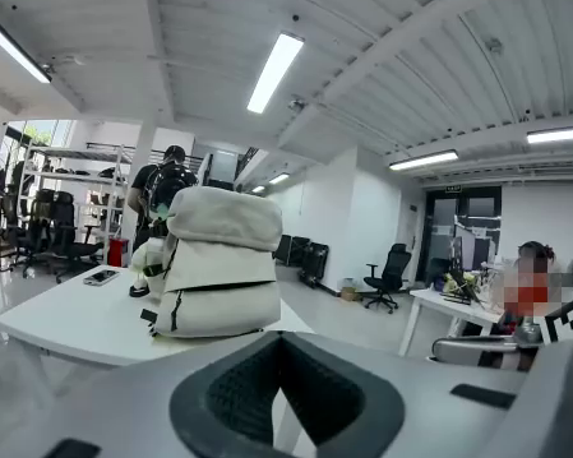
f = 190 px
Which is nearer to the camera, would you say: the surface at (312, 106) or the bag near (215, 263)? the bag near (215, 263)
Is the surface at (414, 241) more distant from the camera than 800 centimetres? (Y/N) N
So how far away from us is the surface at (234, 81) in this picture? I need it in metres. approximately 2.177 metres
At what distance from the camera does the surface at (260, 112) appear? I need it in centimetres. approximately 222.6 centimetres
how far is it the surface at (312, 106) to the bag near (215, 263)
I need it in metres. approximately 2.681 metres
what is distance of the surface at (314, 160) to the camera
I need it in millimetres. approximately 4112 millimetres
